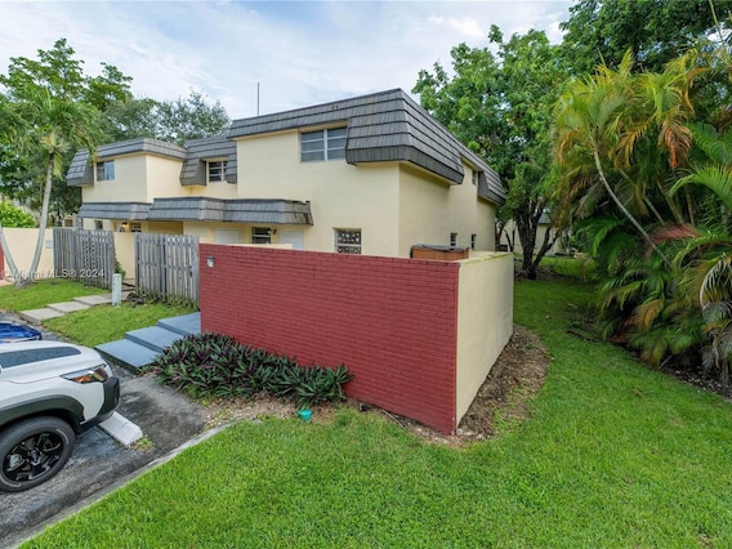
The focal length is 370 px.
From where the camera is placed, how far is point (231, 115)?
2667 cm

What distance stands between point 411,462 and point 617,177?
25.3 feet

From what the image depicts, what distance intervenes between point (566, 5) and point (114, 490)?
646 inches

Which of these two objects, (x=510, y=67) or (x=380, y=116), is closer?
(x=380, y=116)

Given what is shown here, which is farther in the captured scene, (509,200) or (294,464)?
(509,200)

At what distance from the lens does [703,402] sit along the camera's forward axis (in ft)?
18.7

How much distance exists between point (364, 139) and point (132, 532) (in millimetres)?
8207

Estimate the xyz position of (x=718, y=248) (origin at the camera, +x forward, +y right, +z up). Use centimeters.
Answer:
(612, 566, 43)

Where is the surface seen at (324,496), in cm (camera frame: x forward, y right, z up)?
(325, -38, -198)

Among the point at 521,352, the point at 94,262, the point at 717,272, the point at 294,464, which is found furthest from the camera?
the point at 94,262

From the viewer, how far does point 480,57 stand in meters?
17.1

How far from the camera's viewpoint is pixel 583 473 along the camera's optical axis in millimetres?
3804

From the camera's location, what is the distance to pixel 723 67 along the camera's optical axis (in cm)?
654

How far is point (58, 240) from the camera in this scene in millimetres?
13497

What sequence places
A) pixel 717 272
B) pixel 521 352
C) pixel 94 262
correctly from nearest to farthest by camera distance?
pixel 717 272
pixel 521 352
pixel 94 262

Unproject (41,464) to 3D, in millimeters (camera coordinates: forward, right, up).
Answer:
(3426, -3156, -1847)

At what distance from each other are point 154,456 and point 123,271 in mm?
11020

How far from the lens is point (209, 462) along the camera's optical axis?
3641 mm

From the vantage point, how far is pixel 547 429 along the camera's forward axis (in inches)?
183

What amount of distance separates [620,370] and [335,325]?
17.7ft

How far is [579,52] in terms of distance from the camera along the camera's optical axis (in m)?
11.8

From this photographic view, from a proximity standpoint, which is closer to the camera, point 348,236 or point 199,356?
point 199,356

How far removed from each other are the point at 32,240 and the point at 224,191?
8162mm
